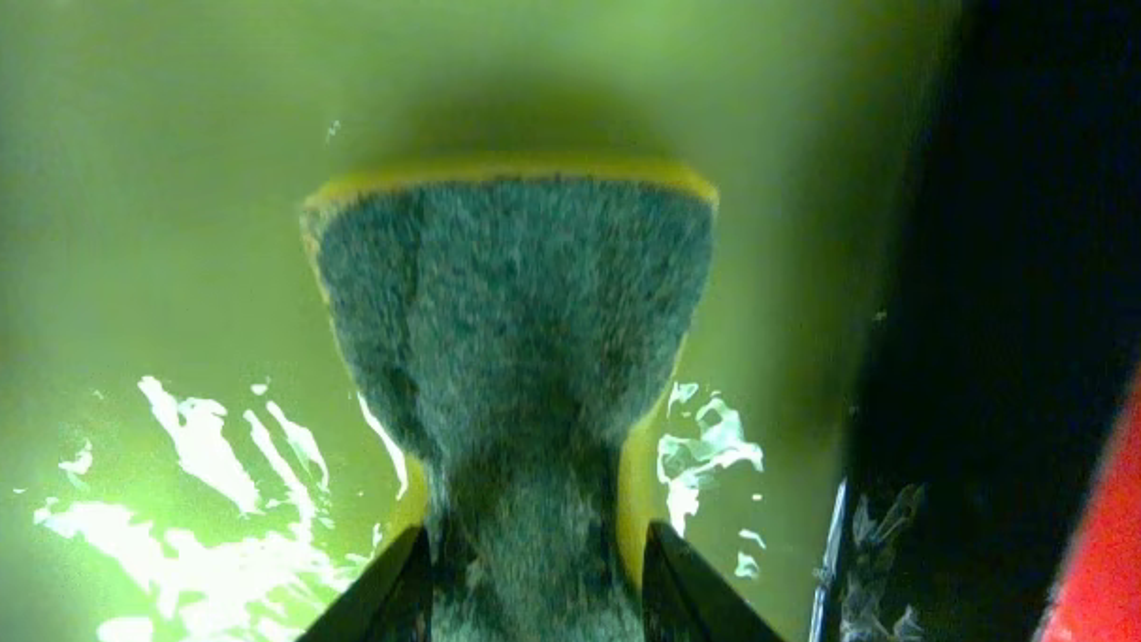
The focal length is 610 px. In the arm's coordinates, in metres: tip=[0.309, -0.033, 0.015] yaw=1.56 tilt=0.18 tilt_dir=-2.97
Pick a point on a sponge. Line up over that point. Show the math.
Sponge: at (513, 270)
Spot straight below the gripper: (536, 556)
Gap right in the image ~ -0.003 m
Gap up in the image ~ 0.045 m
Image right, in the arm's axes = (cos(yaw), sin(yaw)) = (cos(1.56), sin(1.56)) = (0.011, 1.000)
Image up, in the arm's axes = (-sin(yaw), cos(yaw)) = (-1.000, 0.011)
Move = gap right * image right + gap up * image up = -0.003 * (0.011, 1.000) + 0.045 * (-1.000, 0.011) = (-0.045, -0.003) m
New position = tip + move = (0.309, -0.033) + (-0.045, -0.003) = (0.264, -0.036) m
Length of the move = sqrt((-0.045)**2 + (-0.003)**2) = 0.045 m
Lined up to begin with (within 0.02 m)? 0.045 >= 0.02, so no
